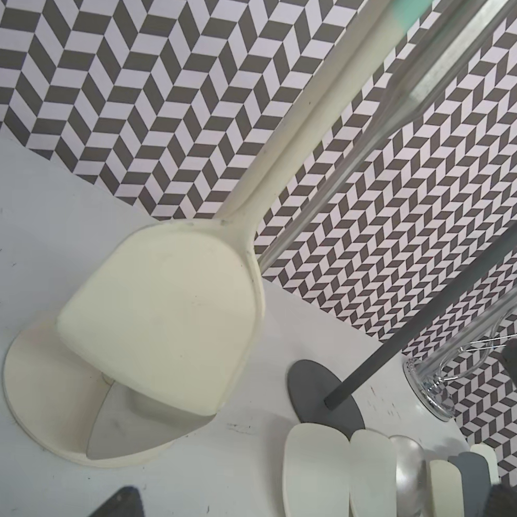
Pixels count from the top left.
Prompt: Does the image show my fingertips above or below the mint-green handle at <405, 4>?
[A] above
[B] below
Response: [B] below

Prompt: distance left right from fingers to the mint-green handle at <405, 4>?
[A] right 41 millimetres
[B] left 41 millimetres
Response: [A] right 41 millimetres

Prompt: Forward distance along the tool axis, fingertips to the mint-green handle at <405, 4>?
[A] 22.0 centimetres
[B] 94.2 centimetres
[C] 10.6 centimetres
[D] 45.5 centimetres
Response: [C] 10.6 centimetres

